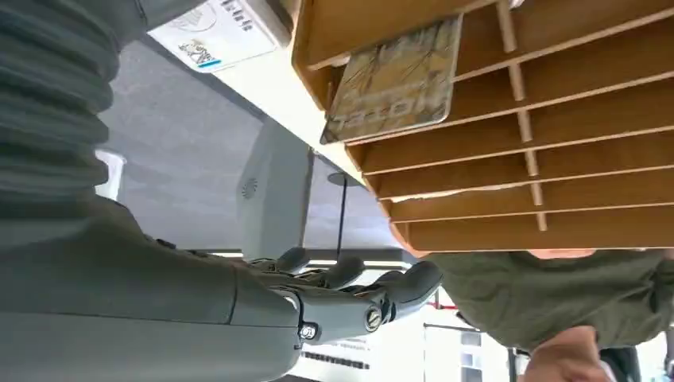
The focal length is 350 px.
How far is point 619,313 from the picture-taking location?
0.694 meters

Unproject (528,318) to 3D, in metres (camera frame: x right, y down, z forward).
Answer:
(0.387, 0.255, 0.693)

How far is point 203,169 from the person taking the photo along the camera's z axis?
2709mm

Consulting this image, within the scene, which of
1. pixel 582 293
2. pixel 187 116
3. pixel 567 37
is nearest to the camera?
pixel 567 37

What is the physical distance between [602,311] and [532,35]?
0.772 metres

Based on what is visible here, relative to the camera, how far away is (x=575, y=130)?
0.545 ft

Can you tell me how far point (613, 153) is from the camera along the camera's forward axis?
17.5 centimetres

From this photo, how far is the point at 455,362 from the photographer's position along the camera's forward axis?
4.542 m

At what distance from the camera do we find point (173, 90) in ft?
5.569

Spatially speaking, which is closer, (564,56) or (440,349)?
(564,56)

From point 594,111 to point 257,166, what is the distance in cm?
133.7

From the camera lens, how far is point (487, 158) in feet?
0.687

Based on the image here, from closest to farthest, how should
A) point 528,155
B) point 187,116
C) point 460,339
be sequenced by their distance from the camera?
point 528,155, point 187,116, point 460,339

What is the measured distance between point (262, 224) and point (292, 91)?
1042 mm

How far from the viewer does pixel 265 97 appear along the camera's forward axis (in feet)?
1.087

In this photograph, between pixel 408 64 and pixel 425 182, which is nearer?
pixel 408 64

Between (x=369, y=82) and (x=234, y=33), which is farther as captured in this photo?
(x=234, y=33)

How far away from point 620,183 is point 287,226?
1278 millimetres

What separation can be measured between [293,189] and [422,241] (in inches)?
47.81

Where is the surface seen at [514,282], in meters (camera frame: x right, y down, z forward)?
(0.360, 0.182, 0.696)

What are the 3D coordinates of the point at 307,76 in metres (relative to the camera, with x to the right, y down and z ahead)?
(-0.017, -0.064, 0.187)

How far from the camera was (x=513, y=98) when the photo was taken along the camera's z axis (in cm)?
16.5

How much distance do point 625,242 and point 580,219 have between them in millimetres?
25
